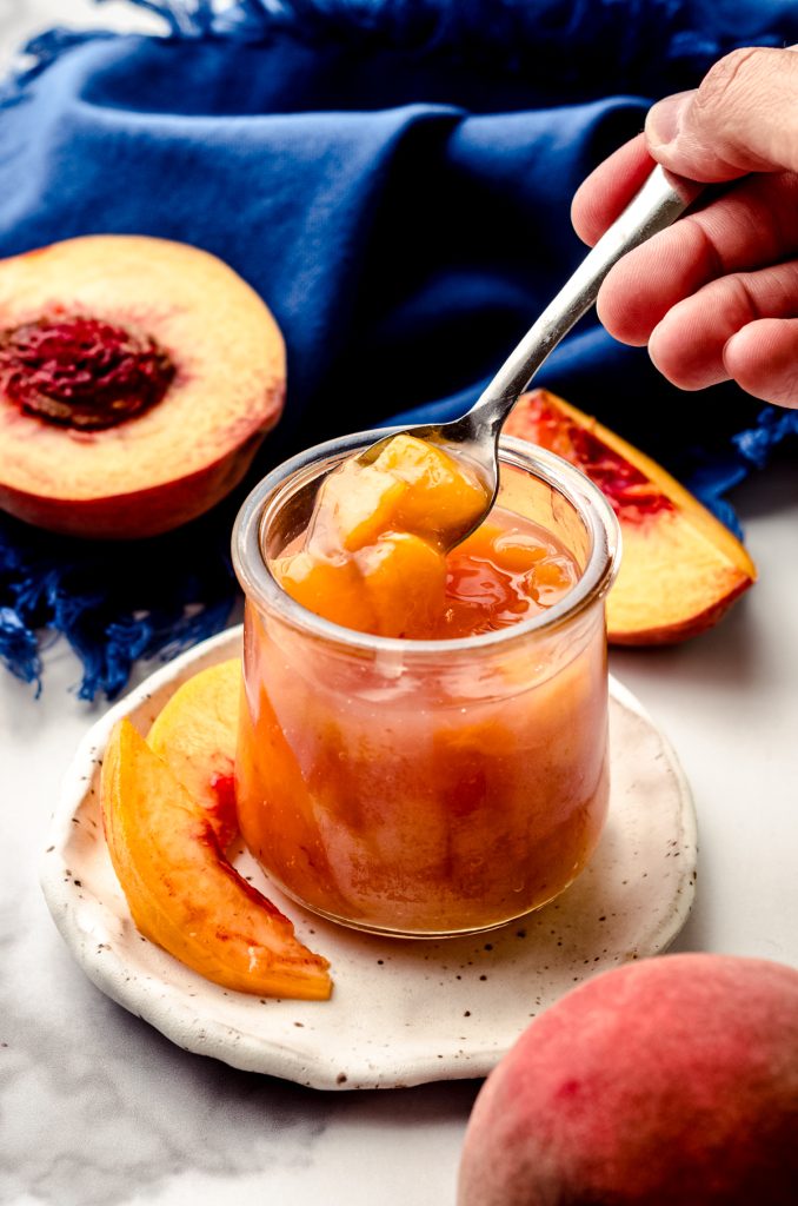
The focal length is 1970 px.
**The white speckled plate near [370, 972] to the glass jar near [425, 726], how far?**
The distance is about 2 in.

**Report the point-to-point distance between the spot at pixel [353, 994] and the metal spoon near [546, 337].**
Around 6 in.

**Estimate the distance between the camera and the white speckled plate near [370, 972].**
That's 15 in.

